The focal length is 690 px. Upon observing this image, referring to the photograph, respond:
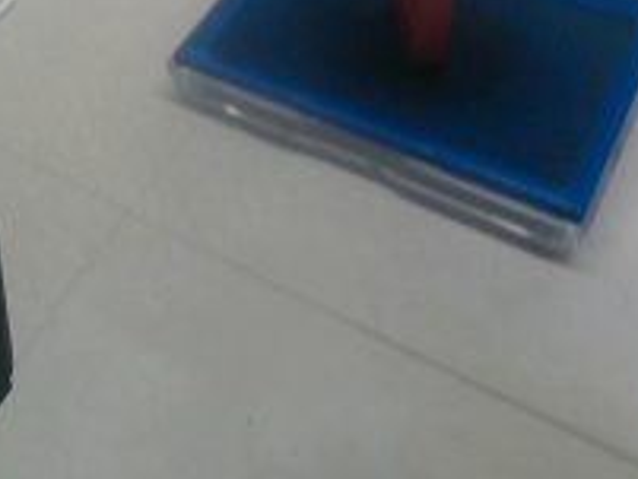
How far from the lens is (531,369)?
0.594ft

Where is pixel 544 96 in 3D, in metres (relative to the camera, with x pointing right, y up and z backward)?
(0.065, 0.041, -0.200)

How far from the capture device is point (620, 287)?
0.189 metres

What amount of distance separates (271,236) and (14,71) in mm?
121

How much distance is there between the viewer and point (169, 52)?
24.1 cm

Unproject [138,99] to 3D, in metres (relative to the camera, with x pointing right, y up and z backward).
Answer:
(-0.062, 0.048, -0.232)

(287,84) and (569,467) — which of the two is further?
(287,84)

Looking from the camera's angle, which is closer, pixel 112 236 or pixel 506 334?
pixel 506 334

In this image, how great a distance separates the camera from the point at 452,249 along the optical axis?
198 millimetres

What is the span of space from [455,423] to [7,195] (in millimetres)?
154

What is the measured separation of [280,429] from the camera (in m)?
0.179

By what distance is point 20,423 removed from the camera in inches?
7.27

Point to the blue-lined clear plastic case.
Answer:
(518, 99)

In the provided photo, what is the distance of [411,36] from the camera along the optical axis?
7.91 inches

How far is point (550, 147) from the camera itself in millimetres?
192

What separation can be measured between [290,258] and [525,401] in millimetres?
73

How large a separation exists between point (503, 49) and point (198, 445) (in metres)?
0.144

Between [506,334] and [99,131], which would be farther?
[99,131]
